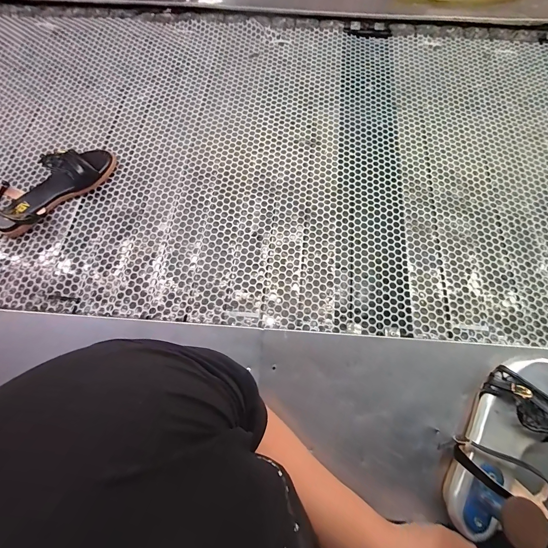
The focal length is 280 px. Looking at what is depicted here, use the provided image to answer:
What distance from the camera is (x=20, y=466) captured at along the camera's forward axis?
159mm

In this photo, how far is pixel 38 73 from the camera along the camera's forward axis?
2.419ft

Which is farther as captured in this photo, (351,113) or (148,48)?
(148,48)

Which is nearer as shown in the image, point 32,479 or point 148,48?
point 32,479

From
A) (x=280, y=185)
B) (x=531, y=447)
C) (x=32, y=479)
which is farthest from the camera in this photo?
(x=280, y=185)

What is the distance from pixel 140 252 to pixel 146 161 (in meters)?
0.220

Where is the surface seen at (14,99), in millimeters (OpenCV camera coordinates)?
(-647, -441, 732)

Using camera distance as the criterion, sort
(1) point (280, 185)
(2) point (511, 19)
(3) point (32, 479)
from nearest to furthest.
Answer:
(3) point (32, 479)
(1) point (280, 185)
(2) point (511, 19)

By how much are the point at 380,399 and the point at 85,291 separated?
54.0 cm

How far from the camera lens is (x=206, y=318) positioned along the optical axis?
500 millimetres

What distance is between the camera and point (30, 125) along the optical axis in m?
0.700

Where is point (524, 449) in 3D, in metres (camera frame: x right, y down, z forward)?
(0.334, 0.233, 0.363)

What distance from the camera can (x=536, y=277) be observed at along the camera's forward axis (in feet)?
1.597

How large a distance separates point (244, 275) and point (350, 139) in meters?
0.395

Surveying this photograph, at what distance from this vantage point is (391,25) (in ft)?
2.342

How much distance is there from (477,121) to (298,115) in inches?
16.60

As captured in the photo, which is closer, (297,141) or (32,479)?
(32,479)

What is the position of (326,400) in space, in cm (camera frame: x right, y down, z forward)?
(8.1, 19.0, 43.1)

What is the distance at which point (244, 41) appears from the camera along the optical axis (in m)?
0.727

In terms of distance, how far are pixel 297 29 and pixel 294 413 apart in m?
0.920

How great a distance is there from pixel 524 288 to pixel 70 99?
109.3cm

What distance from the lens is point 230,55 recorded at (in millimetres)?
720

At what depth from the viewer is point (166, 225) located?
574 millimetres
